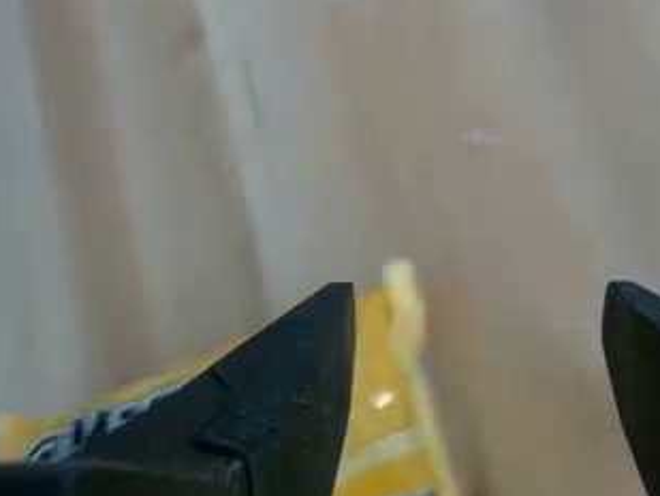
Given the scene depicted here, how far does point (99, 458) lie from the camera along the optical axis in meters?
0.063

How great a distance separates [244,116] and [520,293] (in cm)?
10.8

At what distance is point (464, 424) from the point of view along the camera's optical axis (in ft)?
0.586

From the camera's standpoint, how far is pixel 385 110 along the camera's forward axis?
8.07 inches

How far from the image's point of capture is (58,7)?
11.24 inches

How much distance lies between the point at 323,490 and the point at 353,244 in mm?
119

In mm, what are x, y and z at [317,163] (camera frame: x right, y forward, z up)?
(-3, 213, 26)

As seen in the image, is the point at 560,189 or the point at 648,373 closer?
the point at 648,373

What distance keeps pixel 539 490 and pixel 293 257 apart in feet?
0.310

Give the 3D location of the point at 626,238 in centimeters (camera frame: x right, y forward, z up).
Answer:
(7.4, 16.5, 0.2)

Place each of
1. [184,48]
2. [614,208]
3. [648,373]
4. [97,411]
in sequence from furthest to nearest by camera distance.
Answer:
[184,48] → [97,411] → [614,208] → [648,373]

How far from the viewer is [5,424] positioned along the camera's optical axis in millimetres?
224

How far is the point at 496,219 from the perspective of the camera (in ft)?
0.600

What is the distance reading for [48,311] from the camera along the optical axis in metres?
0.257

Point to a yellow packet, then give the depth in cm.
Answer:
(372, 450), 16.1 cm

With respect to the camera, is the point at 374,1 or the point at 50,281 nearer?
the point at 374,1

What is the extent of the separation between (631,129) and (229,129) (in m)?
0.127

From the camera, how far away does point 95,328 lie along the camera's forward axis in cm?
24.5
